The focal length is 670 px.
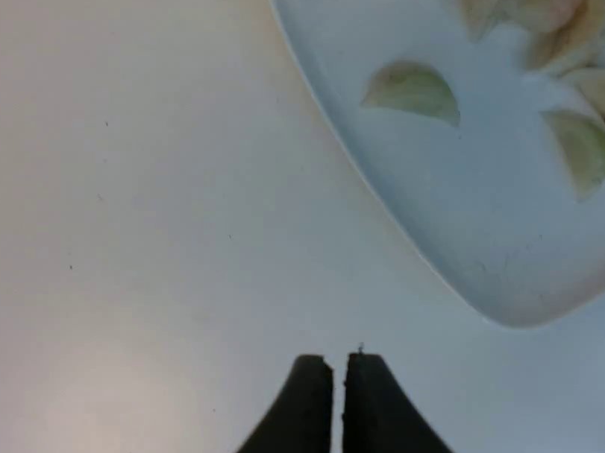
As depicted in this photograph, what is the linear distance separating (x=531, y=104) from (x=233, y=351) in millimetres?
194

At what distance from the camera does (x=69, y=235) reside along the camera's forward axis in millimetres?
322

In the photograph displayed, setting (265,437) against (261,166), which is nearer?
(265,437)

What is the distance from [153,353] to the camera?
1.056ft

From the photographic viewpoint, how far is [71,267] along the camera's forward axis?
0.321 metres

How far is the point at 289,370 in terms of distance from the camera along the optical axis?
12.88 inches

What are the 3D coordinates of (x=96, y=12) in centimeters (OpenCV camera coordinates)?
(-9.8, -10.2, 32.8)

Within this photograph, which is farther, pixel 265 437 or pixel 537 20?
pixel 537 20

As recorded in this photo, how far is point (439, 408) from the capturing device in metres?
0.332

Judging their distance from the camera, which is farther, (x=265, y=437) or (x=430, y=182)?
(x=430, y=182)

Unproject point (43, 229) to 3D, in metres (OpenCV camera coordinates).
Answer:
(-0.121, 0.002, 0.321)

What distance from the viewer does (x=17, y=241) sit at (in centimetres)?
31.9

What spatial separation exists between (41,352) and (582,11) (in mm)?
308

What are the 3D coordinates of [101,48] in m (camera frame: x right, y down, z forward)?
(-0.096, -0.085, 0.327)

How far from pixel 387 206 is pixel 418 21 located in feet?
0.312

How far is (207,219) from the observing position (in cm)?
32.8

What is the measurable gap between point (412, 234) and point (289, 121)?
8.3 centimetres

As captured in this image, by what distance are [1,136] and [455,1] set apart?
22.9 cm

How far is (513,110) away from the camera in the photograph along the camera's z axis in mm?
340

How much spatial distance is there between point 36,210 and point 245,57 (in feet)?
0.403

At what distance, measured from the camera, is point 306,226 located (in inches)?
13.06
